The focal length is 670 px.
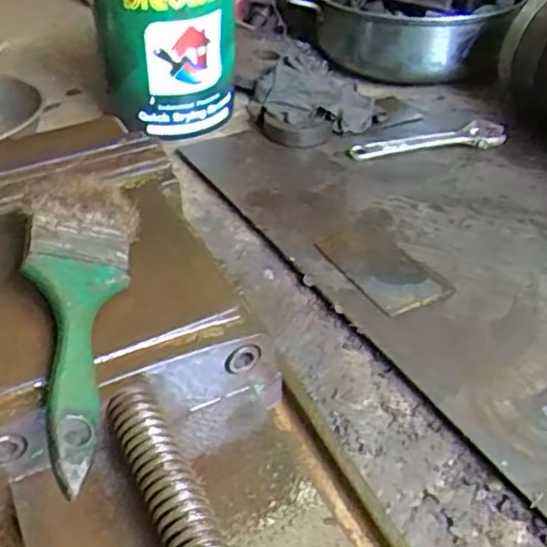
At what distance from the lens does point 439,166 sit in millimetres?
781

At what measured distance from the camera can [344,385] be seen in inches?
20.95

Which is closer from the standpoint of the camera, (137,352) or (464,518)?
(137,352)

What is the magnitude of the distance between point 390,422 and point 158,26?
505mm

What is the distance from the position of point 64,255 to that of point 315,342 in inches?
9.76

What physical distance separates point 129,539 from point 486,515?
0.239 m

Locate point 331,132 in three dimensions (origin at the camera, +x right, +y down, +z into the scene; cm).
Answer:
(7.0, -17.1, 81.9)

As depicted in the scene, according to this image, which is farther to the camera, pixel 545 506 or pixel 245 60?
pixel 245 60

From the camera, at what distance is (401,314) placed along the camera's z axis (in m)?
0.574

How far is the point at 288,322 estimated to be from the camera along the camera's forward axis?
58.8cm

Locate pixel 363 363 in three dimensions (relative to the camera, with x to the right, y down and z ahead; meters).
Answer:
(0.073, 0.073, 0.548)

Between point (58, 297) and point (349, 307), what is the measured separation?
28.2 cm

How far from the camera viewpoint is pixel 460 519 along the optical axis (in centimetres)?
44.0

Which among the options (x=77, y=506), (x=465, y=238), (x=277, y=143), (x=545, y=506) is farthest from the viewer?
(x=277, y=143)

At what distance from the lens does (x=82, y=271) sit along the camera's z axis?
386mm

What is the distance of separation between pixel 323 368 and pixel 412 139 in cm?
38.1

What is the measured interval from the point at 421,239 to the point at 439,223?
3.5 cm

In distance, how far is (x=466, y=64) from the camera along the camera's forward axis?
0.913 metres

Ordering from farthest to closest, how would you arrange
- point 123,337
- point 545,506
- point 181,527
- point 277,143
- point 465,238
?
point 277,143 > point 465,238 > point 545,506 > point 123,337 > point 181,527

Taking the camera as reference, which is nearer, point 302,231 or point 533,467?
point 533,467

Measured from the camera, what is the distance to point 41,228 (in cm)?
39.7

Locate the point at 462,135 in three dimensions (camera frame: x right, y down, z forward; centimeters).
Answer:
(22.8, -16.6, 82.1)

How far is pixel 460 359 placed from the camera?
53.9 centimetres
